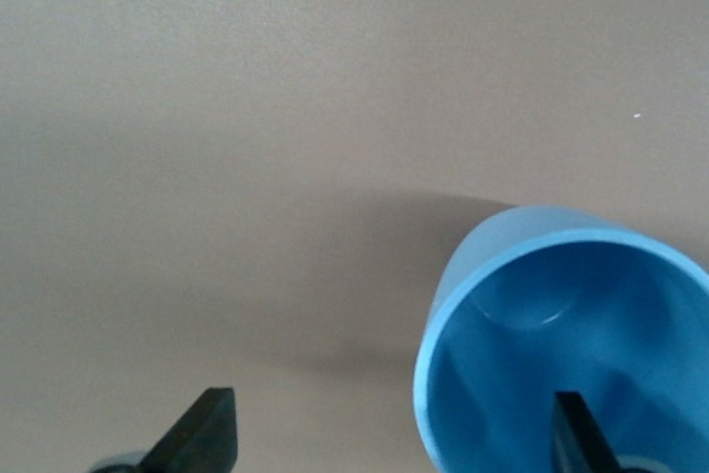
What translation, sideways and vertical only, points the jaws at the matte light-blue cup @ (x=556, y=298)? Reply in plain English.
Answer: Shift it 0.06 meters to the right and 0.01 meters up.
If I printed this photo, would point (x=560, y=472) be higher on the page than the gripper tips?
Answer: No.
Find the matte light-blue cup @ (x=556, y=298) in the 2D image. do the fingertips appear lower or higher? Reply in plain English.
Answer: In the 2D image, the fingertips appear lower than the matte light-blue cup @ (x=556, y=298).
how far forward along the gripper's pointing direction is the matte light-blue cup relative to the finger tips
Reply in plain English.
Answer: 0.07 meters more.
